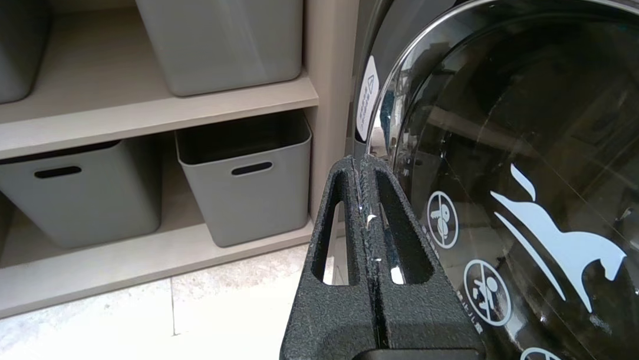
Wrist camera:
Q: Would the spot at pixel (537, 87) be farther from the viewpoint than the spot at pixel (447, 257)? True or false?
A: false
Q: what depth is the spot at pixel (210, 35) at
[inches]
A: 22.9 inches
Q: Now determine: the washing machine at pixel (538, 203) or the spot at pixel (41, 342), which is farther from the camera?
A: the spot at pixel (41, 342)
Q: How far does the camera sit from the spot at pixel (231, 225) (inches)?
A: 34.1 inches
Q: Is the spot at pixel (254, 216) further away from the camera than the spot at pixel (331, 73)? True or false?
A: true
